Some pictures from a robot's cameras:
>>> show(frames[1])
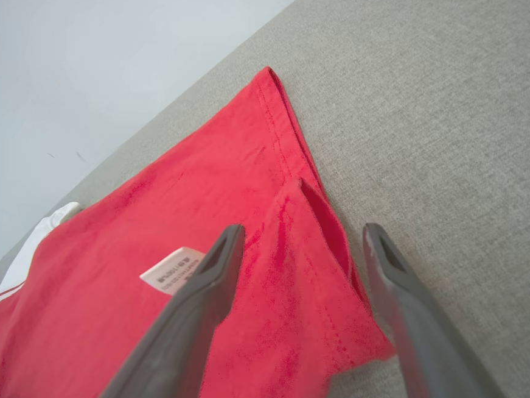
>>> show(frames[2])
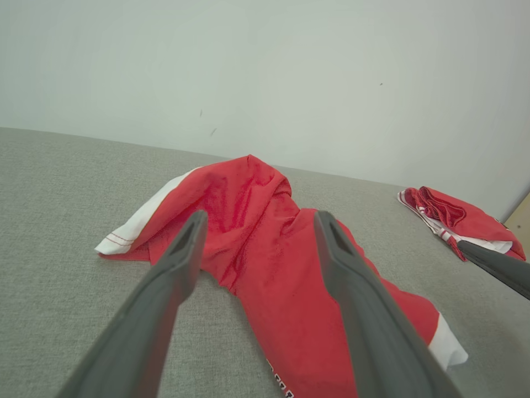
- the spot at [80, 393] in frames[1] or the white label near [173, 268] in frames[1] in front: white label near [173, 268] in frames[1]
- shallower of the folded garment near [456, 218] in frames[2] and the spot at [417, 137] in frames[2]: folded garment near [456, 218] in frames[2]
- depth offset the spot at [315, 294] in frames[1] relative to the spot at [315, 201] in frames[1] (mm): -29
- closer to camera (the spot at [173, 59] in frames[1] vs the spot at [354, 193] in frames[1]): spot at [354, 193] in frames[1]
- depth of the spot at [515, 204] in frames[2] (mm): 1045
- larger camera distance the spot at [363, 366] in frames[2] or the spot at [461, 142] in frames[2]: spot at [461, 142] in frames[2]
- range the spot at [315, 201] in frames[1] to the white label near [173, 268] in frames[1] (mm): 73
